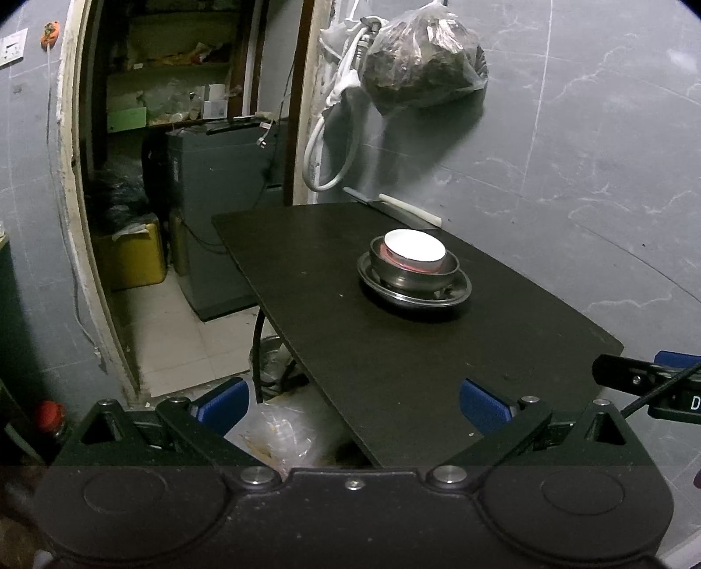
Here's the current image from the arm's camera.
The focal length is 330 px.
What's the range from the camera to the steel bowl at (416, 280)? 41.5 cm.
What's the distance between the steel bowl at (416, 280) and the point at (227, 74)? 209.2 cm.
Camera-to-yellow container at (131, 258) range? 151.1 cm.
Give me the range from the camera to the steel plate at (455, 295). 43.8 cm.
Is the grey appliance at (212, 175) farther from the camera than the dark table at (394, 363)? Yep.
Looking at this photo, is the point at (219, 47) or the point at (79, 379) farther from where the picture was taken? The point at (219, 47).
